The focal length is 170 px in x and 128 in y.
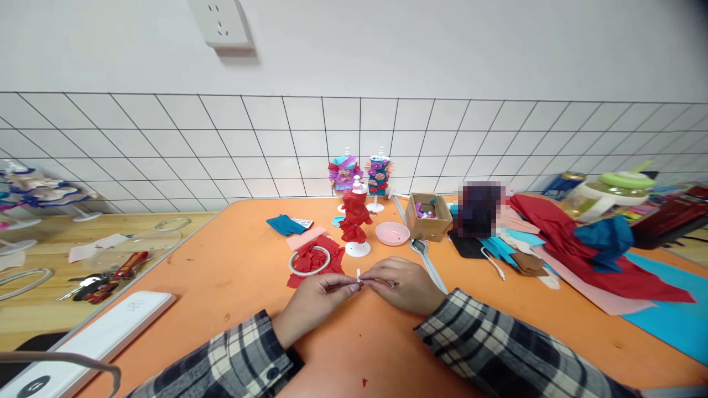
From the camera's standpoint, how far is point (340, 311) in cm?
30.6

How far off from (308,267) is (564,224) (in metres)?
0.598

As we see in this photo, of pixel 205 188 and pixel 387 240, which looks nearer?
pixel 387 240

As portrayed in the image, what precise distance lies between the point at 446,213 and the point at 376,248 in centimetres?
21.1

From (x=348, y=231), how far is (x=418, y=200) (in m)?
0.293

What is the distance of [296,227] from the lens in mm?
486

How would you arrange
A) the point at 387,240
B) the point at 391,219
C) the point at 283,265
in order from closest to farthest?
the point at 283,265, the point at 387,240, the point at 391,219

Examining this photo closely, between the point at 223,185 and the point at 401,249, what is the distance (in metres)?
0.653

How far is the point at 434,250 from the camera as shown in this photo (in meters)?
0.437

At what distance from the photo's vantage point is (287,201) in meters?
0.609

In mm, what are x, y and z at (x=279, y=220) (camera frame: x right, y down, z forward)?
(-232, 74, 498)

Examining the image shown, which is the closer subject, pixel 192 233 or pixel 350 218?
pixel 350 218

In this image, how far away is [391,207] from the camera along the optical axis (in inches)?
23.94

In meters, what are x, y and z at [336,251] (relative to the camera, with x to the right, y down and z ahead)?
(-0.057, 0.159, 0.414)

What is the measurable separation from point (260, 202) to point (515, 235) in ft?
2.486

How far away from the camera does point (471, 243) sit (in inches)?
17.35

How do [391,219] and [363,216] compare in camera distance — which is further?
[391,219]

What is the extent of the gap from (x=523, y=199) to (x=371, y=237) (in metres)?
0.469

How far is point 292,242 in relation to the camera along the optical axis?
17.45 inches

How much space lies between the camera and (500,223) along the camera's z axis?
0.467 m

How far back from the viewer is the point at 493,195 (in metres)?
0.400

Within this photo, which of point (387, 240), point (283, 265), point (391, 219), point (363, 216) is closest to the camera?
point (363, 216)

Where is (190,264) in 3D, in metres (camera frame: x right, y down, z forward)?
(-0.379, 0.185, 0.385)
